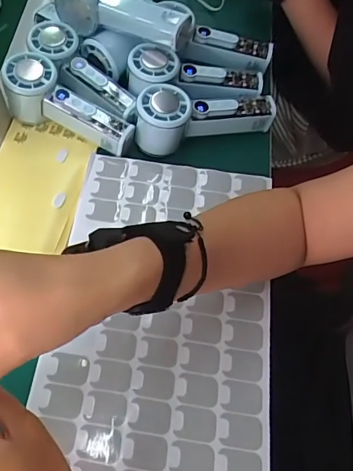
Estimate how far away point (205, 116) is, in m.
0.47
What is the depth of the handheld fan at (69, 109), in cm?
49.7
